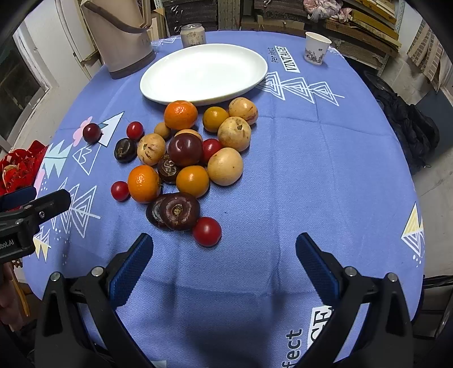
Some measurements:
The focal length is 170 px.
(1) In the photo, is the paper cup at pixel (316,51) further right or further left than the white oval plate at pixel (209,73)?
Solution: right
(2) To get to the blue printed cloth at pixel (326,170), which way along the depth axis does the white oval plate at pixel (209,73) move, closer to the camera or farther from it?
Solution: closer
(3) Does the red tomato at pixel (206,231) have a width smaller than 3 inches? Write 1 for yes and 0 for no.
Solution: 1
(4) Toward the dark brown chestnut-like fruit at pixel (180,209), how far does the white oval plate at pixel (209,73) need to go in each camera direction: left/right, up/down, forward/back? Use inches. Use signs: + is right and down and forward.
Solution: -0.6, 10.5, -5.7
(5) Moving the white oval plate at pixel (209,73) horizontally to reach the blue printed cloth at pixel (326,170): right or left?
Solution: right
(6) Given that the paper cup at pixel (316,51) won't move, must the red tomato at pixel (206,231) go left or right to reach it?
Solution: right
